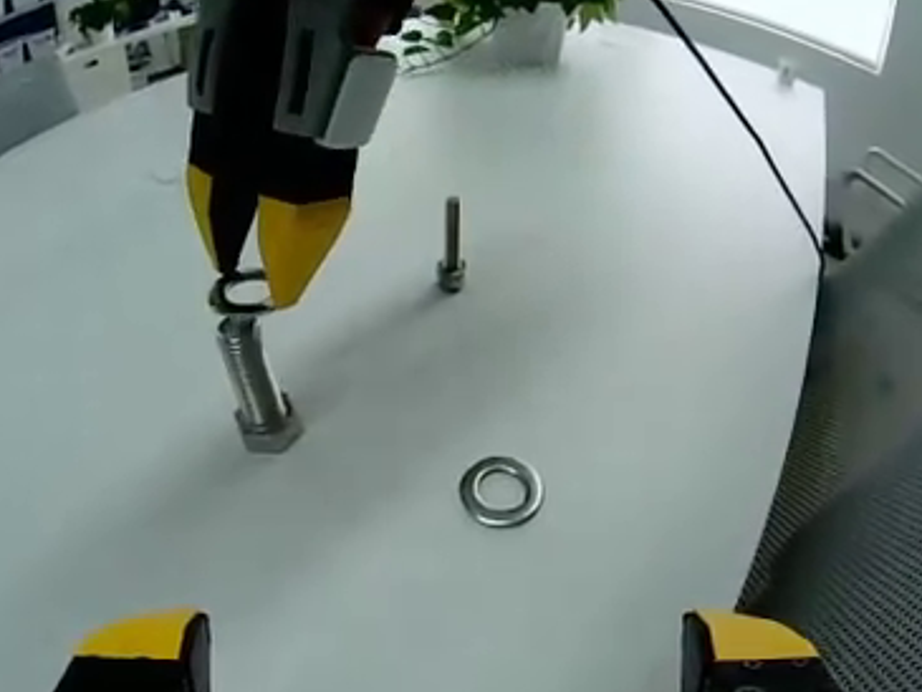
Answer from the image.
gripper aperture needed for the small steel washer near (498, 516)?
~3.7 centimetres
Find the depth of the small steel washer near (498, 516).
~22.3 centimetres
